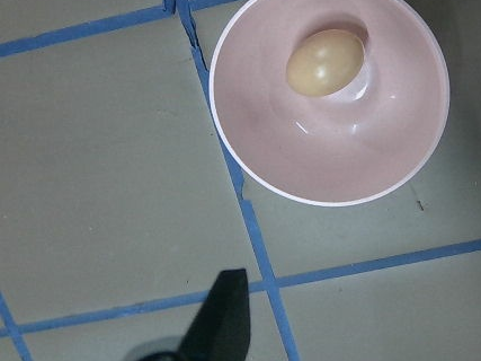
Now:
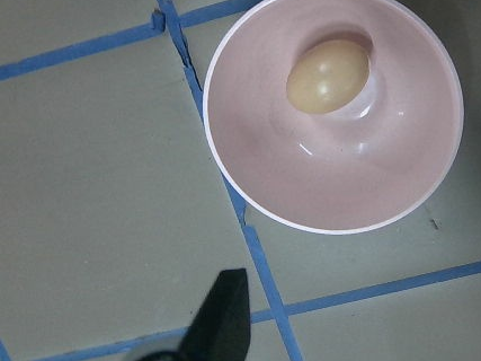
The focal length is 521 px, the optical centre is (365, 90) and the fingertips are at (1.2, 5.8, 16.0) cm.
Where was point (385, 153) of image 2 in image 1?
[376, 135]
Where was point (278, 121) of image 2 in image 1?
[278, 101]
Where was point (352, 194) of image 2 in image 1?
[344, 170]
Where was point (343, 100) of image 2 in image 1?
[339, 84]
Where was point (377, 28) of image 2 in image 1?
[373, 19]
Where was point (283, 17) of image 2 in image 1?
[285, 4]
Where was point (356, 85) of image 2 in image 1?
[351, 71]
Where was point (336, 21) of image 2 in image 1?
[335, 11]
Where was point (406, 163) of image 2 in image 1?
[395, 144]
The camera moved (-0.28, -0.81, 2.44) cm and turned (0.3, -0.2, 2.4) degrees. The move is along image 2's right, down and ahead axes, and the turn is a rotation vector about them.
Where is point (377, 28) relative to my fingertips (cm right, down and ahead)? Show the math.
Match in image 1: (373, 19)
Lens distortion: small
Corrected for the turn = (373, 19) rotated by (-0.3, 0.2, -2.4) degrees = (372, 21)
Shift in y = 21 - 28 = -7 px, too small to triangulate
Estimated depth: about 33.2 cm
Right of the camera = (x - centre x) * depth / focal length = (377 - 365) * 33.2 / 521 = 0.8 cm
Down from the camera = (y - centre y) * depth / focal length = (28 - 90) * 33.2 / 521 = -4.0 cm
Offset = (right, down, depth) - fingertips = (0.8, -4.0, 33.2) - (1.2, 5.8, 16.0) = (-0.4, -9.8, 17.2) cm
Is that point where the fingertips would close? no
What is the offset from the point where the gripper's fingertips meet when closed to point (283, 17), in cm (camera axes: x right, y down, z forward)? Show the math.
Match in image 1: (285, 4)
Lens distortion: small
Corrected for the turn = (285, 4) rotated by (-0.3, 0.2, -2.4) degrees = (283, 10)
Shift in y = 10 - 17 = -7 px, too small to triangulate
Estimated depth: about 31.5 cm
Right of the camera = (x - centre x) * depth / focal length = (283 - 365) * 31.5 / 521 = -5.0 cm
Down from the camera = (y - centre y) * depth / focal length = (17 - 90) * 31.5 / 521 = -4.4 cm
Offset = (right, down, depth) - fingertips = (-5.0, -4.4, 31.5) - (1.2, 5.8, 16.0) = (-6.2, -10.2, 15.5) cm
Is that point where the fingertips would close? no
